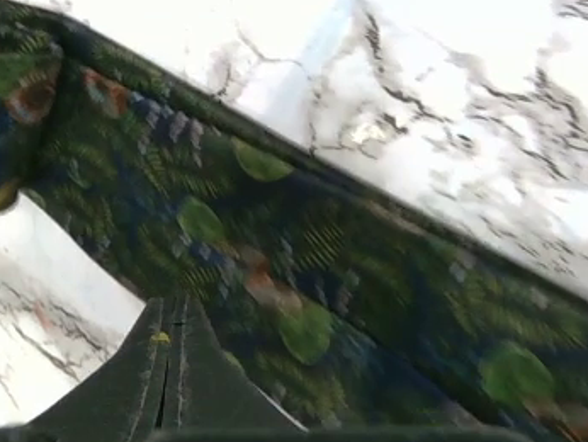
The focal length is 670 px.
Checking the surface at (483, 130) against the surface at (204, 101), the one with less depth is the surface at (483, 130).
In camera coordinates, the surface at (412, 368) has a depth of 17.2 cm.
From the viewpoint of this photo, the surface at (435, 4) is 15.5 cm away.
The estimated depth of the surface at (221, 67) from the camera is 18.2 cm.
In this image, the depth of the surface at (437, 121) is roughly 16.2 cm.
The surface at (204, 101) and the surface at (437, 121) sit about 6.3 cm from each other.
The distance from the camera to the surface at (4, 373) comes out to 26.4 cm.
